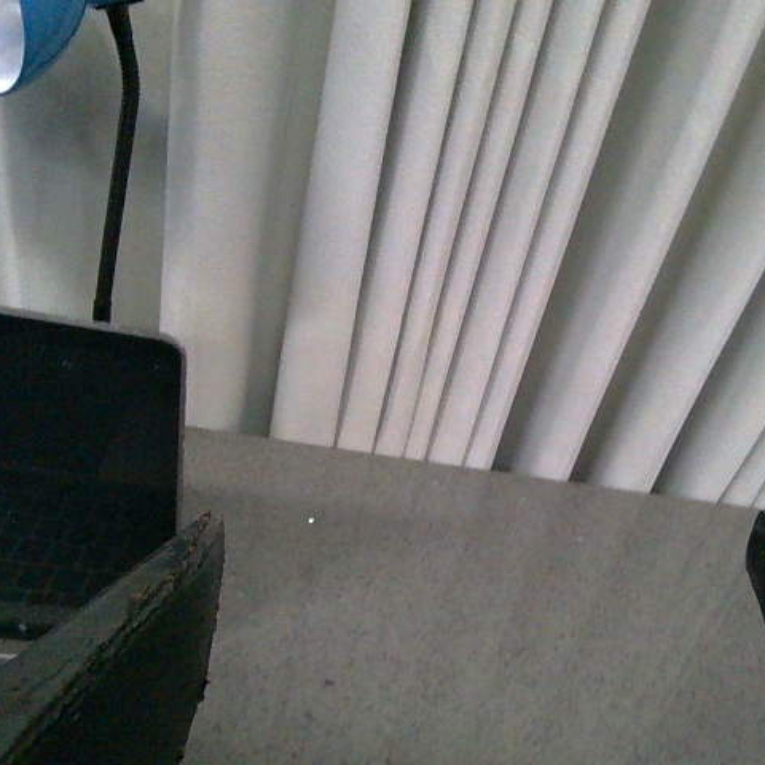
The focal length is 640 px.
Relative to the end effector, the laptop at (x=29, y=521) falls on the left.
Along the tool axis, the laptop at (x=29, y=521) sits beyond the tool tip by 17.0 centimetres.
